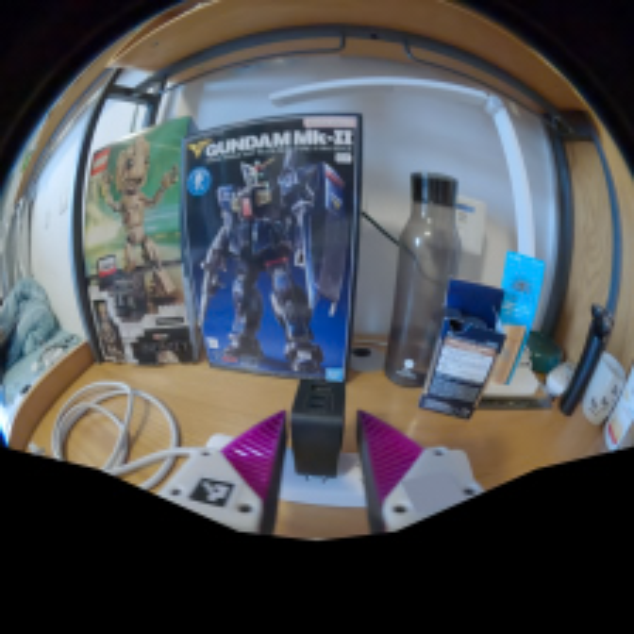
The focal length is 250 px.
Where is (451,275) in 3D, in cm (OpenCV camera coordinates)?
(14.6, -4.4, 24.1)

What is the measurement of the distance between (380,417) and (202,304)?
244 mm

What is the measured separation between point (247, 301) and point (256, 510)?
0.750 feet

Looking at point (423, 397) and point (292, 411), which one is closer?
point (292, 411)

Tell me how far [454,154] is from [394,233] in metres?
0.196

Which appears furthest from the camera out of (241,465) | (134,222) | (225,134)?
(134,222)

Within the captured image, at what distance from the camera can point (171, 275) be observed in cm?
28.1

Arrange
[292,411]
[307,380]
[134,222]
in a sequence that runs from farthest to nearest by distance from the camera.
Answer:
[134,222] > [307,380] > [292,411]

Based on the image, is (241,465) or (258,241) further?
(258,241)

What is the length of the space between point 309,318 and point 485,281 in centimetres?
35.3

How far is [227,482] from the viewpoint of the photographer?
0.074m

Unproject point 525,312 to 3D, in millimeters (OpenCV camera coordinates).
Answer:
(237, -4, 206)

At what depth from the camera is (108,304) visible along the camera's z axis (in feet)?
0.879

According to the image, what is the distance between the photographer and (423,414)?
24.5 cm

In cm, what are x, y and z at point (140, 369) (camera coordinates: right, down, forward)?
(-27.1, 8.1, 29.9)

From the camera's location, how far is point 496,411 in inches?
9.05

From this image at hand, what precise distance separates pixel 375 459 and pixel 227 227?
238mm

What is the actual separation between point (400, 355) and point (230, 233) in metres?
0.236

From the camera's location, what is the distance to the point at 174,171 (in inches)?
9.25

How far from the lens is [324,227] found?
0.730 ft

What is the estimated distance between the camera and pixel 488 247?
1.187ft

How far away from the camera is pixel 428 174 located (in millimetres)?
214

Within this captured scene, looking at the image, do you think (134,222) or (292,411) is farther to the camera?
(134,222)
